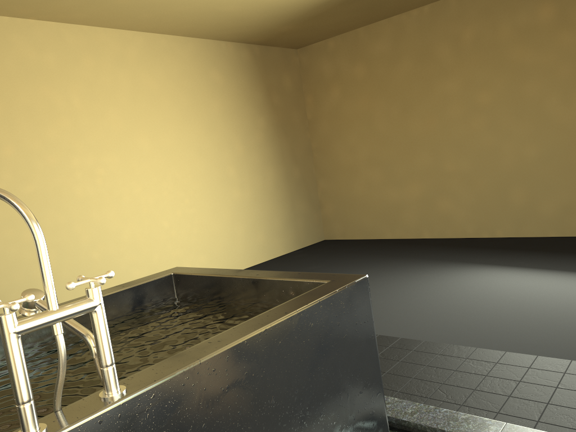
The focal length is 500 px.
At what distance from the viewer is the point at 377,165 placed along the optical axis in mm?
6318

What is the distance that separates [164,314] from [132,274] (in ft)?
9.66

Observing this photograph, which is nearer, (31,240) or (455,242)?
(31,240)

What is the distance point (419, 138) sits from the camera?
5886 mm

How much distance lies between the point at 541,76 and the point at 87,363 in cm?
496

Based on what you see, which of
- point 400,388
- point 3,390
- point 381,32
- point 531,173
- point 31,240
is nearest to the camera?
point 3,390

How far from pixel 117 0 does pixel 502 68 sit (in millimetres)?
3787

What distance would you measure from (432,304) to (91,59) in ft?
11.9

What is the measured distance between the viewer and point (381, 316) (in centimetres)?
349

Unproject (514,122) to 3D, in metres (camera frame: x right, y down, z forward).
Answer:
(2.36, -0.89, 5.18)

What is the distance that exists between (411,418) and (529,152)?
398 centimetres

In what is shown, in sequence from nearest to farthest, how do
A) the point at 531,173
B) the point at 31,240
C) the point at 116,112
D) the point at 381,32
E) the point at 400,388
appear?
the point at 400,388
the point at 31,240
the point at 116,112
the point at 531,173
the point at 381,32

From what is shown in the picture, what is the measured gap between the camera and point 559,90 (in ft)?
16.0

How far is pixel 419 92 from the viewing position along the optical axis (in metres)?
5.79

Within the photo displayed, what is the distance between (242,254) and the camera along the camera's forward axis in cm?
585

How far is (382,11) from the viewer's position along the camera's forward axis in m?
5.57

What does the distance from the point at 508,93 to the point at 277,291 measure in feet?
14.2

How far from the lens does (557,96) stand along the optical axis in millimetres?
4890

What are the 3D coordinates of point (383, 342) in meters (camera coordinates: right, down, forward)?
(0.58, 0.81, 3.02)

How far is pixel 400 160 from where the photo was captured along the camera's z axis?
6097 millimetres

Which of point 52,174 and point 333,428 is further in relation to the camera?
point 52,174

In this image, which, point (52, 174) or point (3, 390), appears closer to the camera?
point (3, 390)

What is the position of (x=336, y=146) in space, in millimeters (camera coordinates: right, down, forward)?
(643, -828, 6672)
